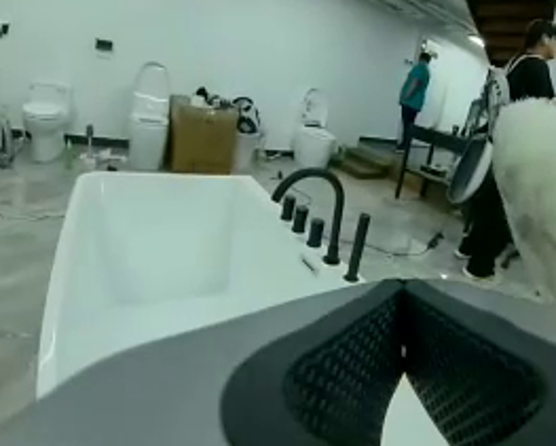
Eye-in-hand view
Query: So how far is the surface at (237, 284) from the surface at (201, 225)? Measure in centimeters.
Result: 29.2 centimeters.
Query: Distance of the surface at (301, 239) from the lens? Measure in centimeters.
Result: 107.6 centimeters.
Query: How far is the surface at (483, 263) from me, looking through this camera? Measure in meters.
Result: 1.903 meters.
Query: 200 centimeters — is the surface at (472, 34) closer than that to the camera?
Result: No.
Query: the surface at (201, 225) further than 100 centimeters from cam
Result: Yes.
